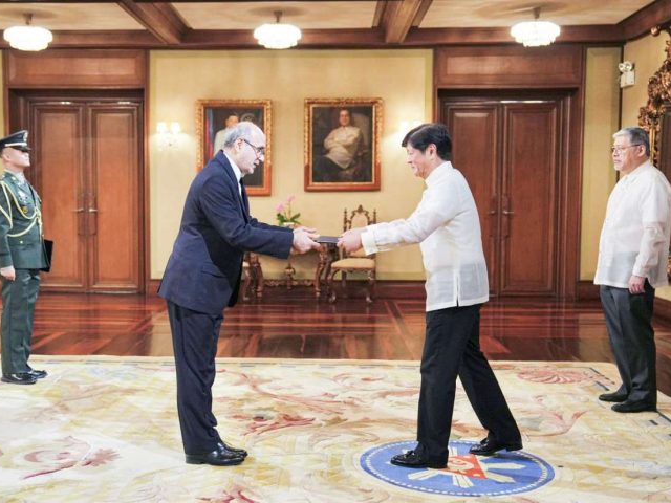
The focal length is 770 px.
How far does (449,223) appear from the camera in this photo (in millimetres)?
3193

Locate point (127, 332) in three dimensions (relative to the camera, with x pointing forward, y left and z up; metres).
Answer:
(6.78, 1.83, -0.71)

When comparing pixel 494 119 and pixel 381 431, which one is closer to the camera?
pixel 381 431

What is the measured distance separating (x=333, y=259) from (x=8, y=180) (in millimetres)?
4953

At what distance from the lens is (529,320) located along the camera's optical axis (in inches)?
303

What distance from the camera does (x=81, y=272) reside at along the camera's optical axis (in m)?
9.83

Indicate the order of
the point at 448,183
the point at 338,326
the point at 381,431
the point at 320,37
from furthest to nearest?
the point at 320,37 → the point at 338,326 → the point at 381,431 → the point at 448,183

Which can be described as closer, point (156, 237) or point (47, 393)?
point (47, 393)

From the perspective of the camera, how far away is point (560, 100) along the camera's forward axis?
9.48m

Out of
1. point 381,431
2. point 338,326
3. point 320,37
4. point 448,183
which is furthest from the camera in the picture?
point 320,37

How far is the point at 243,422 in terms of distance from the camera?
13.2 ft

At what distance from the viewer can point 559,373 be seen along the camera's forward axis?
5199 millimetres

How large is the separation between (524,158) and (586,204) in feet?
3.05

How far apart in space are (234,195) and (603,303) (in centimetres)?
238

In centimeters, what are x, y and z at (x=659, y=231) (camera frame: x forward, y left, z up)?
(410, -172, 11)

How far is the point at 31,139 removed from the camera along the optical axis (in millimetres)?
9740

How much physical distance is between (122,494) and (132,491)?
43 millimetres

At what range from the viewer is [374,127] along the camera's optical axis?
9322 mm

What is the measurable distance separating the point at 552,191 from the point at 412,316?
9.47ft

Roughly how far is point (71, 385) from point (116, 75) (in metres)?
5.62

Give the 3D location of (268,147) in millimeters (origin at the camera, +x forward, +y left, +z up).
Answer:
(9443, 815, 1277)

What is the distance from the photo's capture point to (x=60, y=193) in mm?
9772

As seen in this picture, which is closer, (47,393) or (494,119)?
(47,393)
